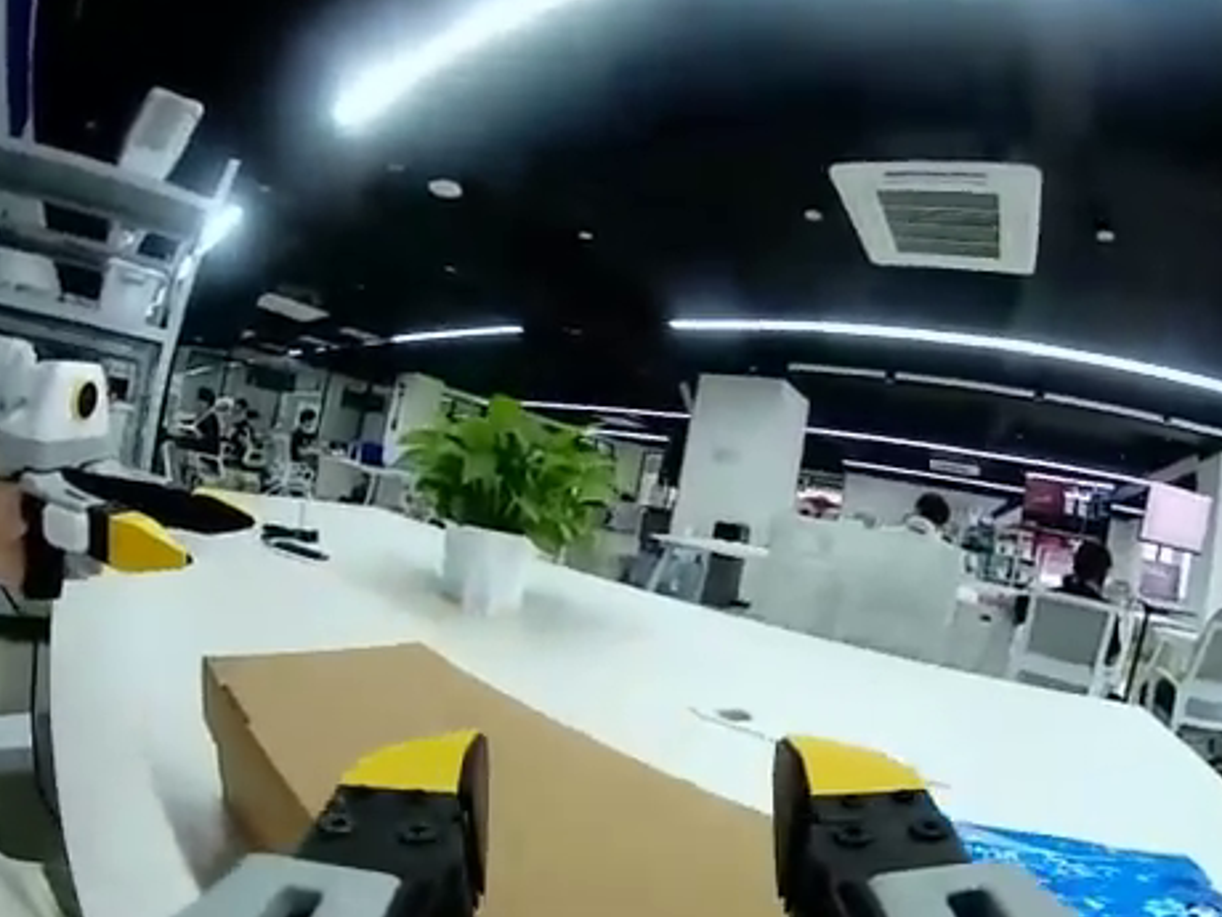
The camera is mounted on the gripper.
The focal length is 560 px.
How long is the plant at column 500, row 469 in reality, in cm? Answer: 32.8
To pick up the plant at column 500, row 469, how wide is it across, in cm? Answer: 18.5
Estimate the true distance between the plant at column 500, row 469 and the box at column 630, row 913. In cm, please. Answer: 71.1
